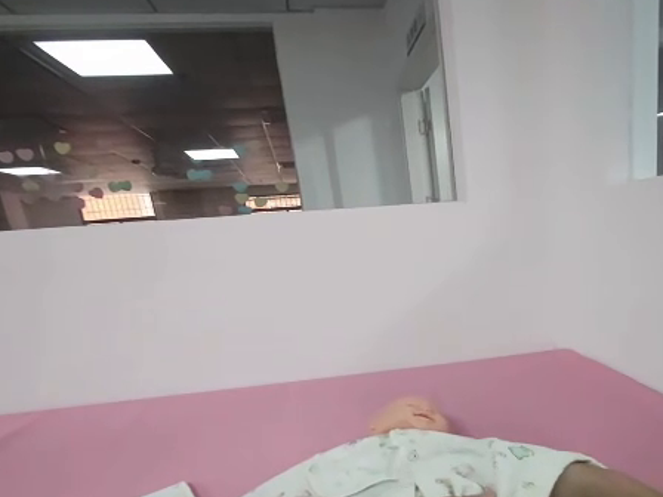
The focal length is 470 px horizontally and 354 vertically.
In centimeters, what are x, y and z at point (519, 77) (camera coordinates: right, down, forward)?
(36.2, -42.5, 92.5)

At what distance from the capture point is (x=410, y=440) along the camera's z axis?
513 millimetres

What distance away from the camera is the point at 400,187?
7.606 ft

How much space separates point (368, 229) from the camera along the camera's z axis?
1.057m

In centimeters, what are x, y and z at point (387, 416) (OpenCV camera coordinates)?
(7.7, 30.1, 59.5)

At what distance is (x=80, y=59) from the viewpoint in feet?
9.119

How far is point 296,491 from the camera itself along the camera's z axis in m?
0.522

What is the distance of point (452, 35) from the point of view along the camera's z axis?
993 millimetres

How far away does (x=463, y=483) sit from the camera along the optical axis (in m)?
0.268

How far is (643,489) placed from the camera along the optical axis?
0.847 ft

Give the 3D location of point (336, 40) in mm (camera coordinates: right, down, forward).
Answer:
(43, -1174, 2235)

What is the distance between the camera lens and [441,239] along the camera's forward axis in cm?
102.0
